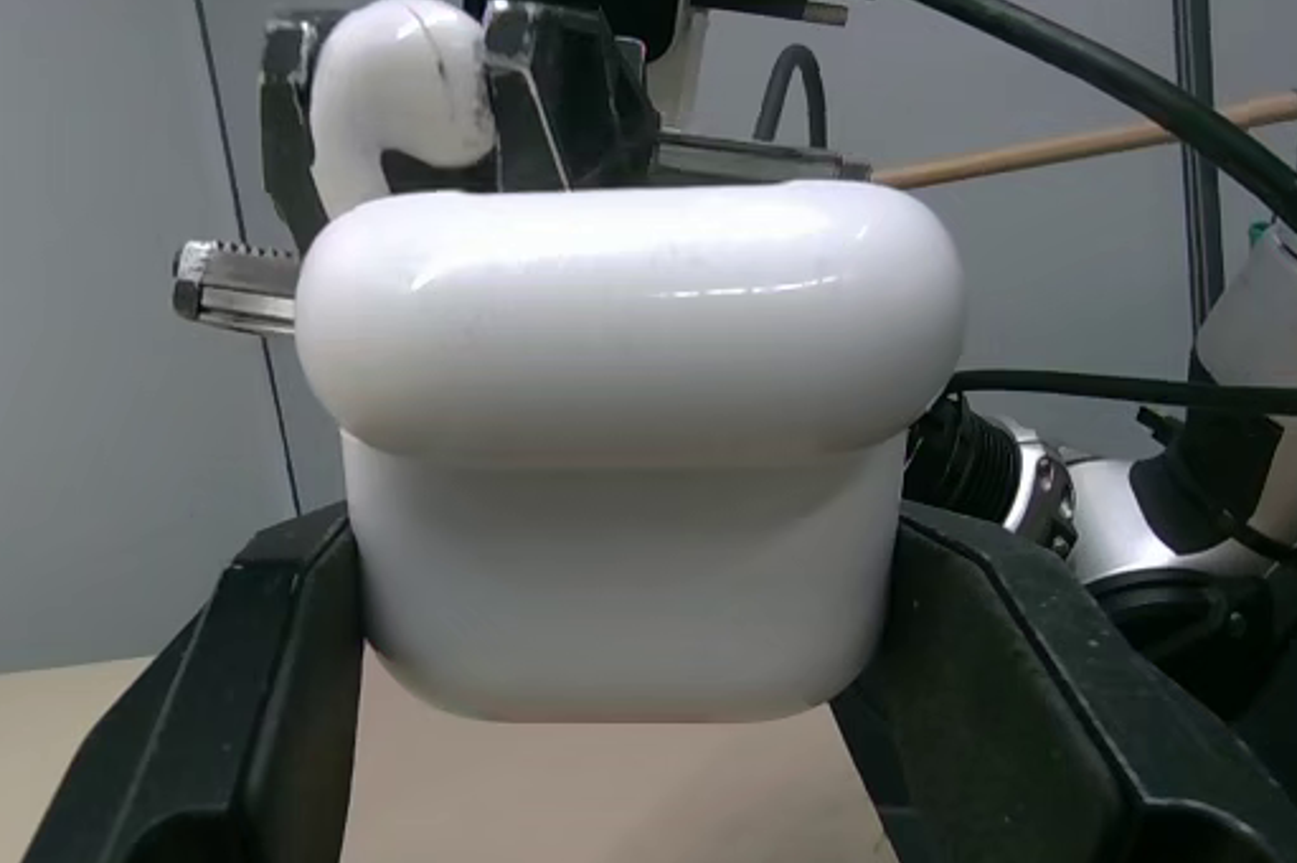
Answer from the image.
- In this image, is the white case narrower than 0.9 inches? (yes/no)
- No.
